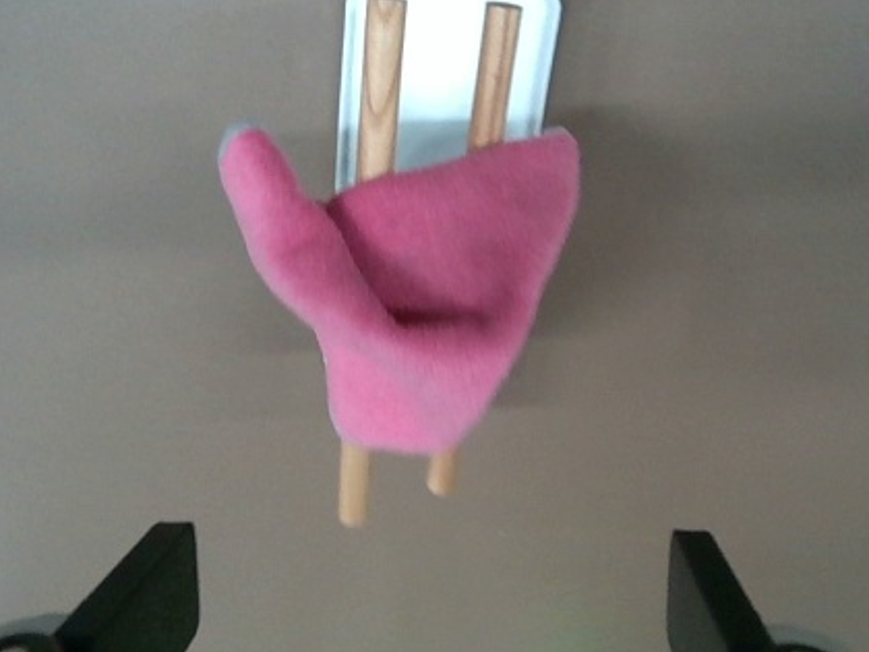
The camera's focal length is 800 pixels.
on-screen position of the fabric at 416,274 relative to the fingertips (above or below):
above
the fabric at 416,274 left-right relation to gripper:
left
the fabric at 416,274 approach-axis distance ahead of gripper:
138 mm
